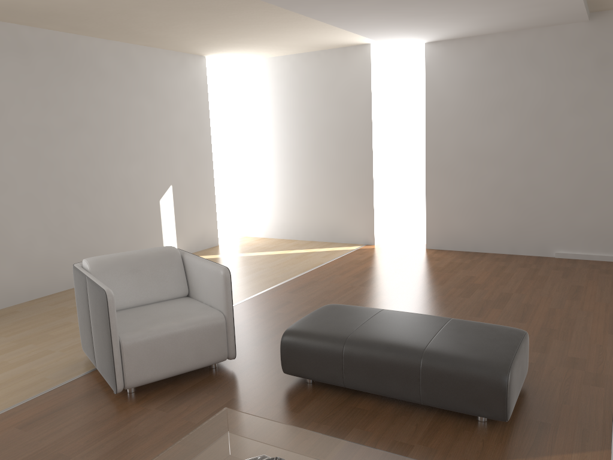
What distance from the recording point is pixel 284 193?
25.3 feet

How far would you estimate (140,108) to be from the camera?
245 inches

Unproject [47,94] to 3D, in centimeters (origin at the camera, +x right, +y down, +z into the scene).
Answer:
(-254, -132, 521)

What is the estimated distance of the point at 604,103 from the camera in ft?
18.1

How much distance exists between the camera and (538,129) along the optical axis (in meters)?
5.88

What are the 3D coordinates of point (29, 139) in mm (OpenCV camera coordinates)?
(-2648, -860, 5066)

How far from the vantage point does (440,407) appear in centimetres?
267

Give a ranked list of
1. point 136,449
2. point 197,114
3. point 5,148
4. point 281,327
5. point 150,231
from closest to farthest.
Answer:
point 136,449, point 281,327, point 5,148, point 150,231, point 197,114

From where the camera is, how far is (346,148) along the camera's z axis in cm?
709

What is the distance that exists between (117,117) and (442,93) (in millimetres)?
3781

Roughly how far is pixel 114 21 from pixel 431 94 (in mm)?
3623

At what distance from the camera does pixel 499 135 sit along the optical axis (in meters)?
6.09

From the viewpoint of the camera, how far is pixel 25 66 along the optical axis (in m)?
5.00

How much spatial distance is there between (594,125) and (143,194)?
5.08 m

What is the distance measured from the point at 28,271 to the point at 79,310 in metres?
2.00

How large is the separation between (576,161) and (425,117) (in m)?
1.76

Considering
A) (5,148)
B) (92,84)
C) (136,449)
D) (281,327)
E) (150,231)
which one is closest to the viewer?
(136,449)

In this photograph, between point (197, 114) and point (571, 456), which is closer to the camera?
point (571, 456)

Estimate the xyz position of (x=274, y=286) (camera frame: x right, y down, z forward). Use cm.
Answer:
(-32, 56, 531)

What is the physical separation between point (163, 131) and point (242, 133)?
1.60 metres

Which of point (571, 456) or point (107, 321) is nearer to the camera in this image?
point (571, 456)

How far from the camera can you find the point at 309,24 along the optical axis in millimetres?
5438

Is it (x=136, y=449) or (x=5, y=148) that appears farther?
(x=5, y=148)
